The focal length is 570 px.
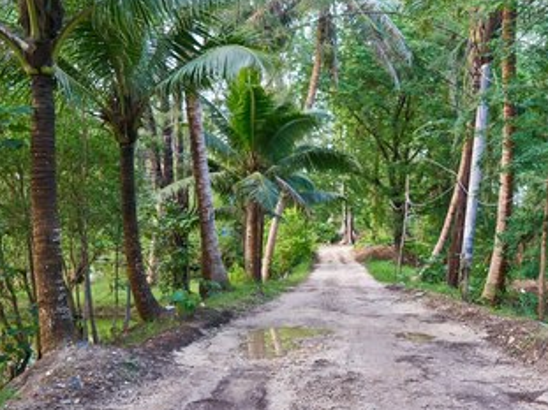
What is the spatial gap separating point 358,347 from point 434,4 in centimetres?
722

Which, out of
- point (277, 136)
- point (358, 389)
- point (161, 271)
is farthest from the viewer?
point (277, 136)

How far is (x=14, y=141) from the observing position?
218 inches

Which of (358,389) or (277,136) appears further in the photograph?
(277,136)

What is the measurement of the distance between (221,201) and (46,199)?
11.9 m

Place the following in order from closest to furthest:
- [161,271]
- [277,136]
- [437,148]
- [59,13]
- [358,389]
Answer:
[358,389] < [59,13] < [161,271] < [277,136] < [437,148]

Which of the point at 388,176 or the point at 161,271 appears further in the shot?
the point at 388,176

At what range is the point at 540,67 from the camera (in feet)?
28.6

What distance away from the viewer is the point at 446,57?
16.3 m

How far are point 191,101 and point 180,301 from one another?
385cm

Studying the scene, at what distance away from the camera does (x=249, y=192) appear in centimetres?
1412

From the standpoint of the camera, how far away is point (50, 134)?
246 inches

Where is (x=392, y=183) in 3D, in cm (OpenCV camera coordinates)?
(476, -82, 2277)

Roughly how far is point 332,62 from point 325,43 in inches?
60.7

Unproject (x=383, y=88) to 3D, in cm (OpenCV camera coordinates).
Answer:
(402, -418, 2108)

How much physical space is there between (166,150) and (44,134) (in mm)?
8123

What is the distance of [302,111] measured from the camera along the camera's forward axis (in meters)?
15.5

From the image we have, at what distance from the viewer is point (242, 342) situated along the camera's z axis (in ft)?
25.7

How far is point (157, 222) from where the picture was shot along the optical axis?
1113cm

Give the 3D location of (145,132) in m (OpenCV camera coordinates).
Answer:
(-2.90, -1.61, 13.90)

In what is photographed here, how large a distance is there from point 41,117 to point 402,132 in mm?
17506

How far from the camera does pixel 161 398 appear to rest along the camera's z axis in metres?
5.13

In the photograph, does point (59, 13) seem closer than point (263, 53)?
Yes
